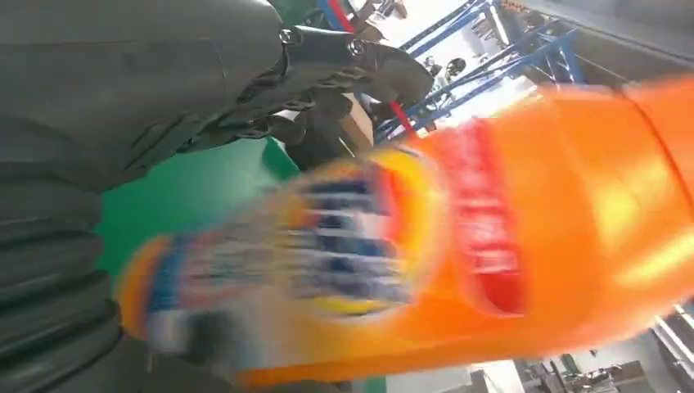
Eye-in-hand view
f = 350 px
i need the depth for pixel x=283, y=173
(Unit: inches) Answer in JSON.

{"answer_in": 30.6}

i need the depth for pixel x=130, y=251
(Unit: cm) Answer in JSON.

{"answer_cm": 39.2}

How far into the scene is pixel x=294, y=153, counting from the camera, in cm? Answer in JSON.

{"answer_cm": 83.4}

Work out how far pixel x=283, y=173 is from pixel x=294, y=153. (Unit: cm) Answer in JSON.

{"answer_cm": 7.7}

